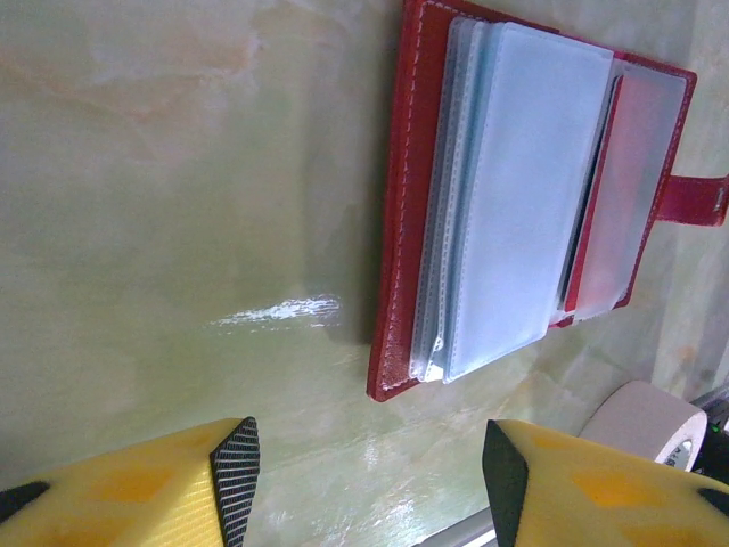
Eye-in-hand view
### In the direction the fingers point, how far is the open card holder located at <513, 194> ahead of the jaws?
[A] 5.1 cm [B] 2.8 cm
A

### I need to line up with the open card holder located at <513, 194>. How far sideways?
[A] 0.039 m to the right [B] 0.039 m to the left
A

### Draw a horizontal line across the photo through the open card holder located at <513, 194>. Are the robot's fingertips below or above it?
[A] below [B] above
A

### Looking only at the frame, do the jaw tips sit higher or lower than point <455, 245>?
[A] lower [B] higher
A

